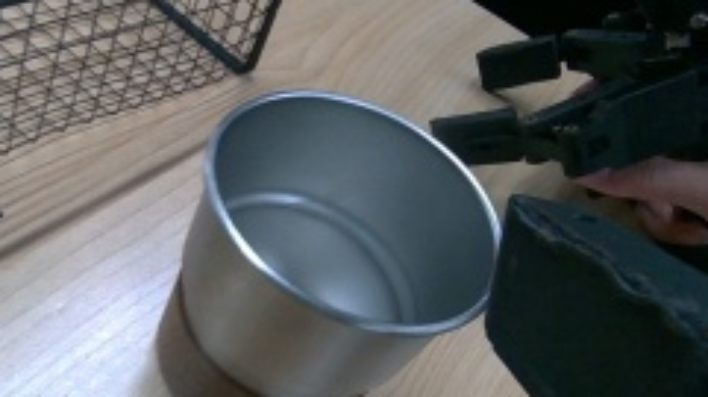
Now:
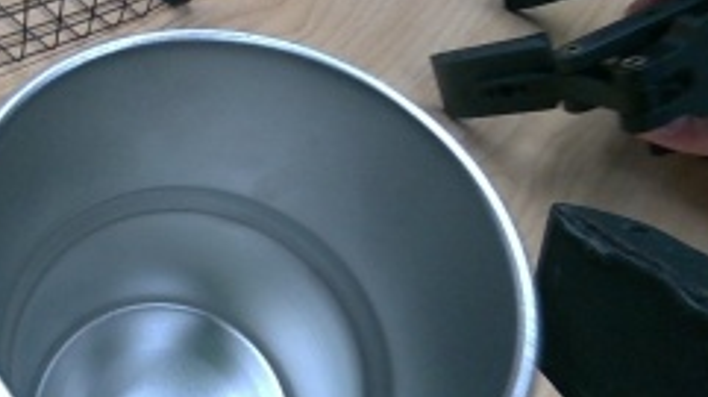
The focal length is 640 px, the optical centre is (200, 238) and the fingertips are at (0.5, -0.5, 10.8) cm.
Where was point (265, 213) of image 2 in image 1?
[333, 209]
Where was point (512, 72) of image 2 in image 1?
[489, 133]
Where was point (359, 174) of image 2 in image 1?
[403, 180]
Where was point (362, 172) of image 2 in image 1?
[405, 178]
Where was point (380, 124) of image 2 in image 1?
[418, 148]
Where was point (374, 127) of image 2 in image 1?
[414, 150]
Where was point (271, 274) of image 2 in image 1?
[338, 250]
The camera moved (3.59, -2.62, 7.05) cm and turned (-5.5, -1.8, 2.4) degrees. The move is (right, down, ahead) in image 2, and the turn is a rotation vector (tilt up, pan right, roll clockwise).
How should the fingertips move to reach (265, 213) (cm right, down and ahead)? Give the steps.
Same point in image 1: (333, 209)
Lens distortion: small
Without the rotation = (333, 209) rotated by (5.5, 1.8, -2.4) degrees = (353, 140)
Shift in x = 353 - 265 = 88 px
Pixels from centre = 353 - 200 = 153 px
Depth = (focal length · move right - pixels from centre · move ahead) / shift = (640 · 3.59 - 153 · 7.05) / 88 = (2297.6 - 1078.65) / 88 = 1218.95 / 88 = 13.9 cm
Right of the camera = (x - centre x) · depth / focal length = (265 - 200) · 13.9 / 640 = 1.4 cm
Down from the camera = (y - centre y) · depth / focal length = (213 - 238) · 13.9 / 640 = -0.5 cm
From the fingertips = (right, down, depth) - fingertips = (1.4, -0.5, 13.9) - (0.5, -0.5, 10.8) = (0.9, 0.0, 3.1) cm
Is that point where the fingertips would close? no
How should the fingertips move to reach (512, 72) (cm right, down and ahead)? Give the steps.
Same point in image 1: (489, 133)
Lens distortion: small
Without the rotation = (489, 133) rotated by (5.5, 1.8, -2.4) degrees = (514, 54)
Shift in y = 54 - 72 = -18 px
Pixels from centre = 54 - 238 = -184 px
Depth = (focal length · move down - pixels from centre · move ahead) / shift = (640 · (-2.62) - (-184) · 7.05) / (-18) = (-1676.8 - (-1297.2)) / (-18) = -379.6 / (-18) = 21.1 cm
Right of the camera = (x - centre x) · depth / focal length = (512 - 200) · 21.1 / 640 = 10.3 cm
Down from the camera = (y - centre y) · depth / focal length = (72 - 238) · 21.1 / 640 = -5.5 cm
From the fingertips = (right, down, depth) - fingertips = (10.3, -5.5, 21.1) - (0.5, -0.5, 10.8) = (9.8, -5.0, 10.3) cm
Is that point where the fingertips would close? no
